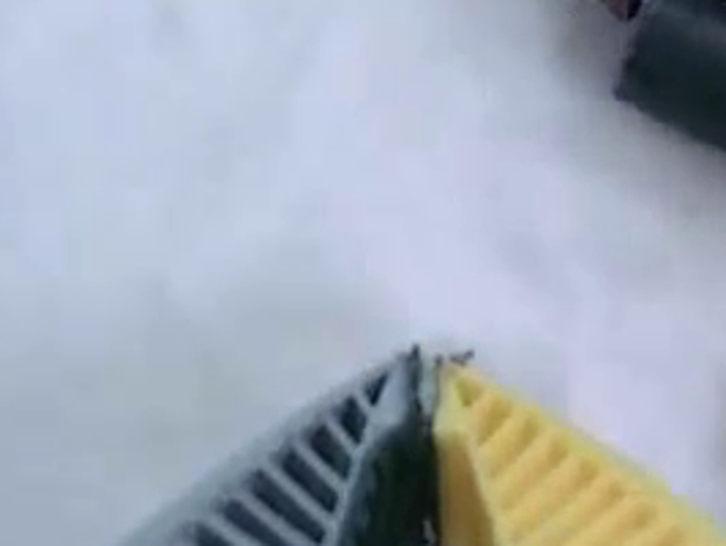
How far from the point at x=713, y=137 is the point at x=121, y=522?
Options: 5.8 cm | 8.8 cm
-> 8.8 cm
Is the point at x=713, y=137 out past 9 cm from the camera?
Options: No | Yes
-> Yes
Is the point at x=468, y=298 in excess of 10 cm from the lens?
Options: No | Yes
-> Yes
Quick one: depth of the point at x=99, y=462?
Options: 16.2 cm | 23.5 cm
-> 16.2 cm
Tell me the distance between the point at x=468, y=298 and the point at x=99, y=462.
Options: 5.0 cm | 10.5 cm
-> 5.0 cm
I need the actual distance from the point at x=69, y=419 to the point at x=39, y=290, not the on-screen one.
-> 1.7 cm.
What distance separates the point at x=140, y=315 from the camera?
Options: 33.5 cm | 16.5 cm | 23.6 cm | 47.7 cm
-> 16.5 cm
